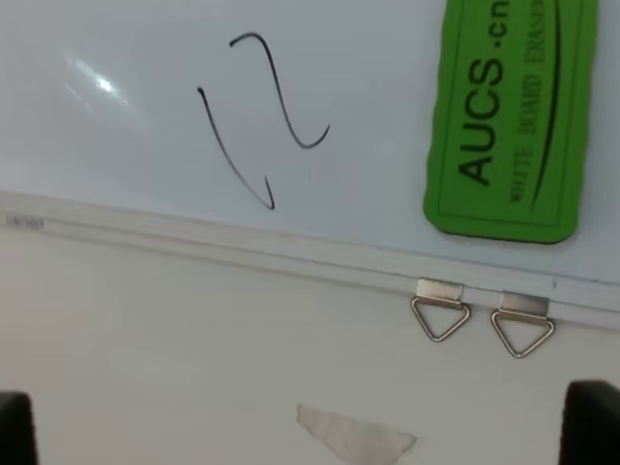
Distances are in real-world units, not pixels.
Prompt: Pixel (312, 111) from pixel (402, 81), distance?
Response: 42 mm.

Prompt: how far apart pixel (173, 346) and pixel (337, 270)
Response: 88 mm.

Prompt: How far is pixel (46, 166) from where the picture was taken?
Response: 394 mm.

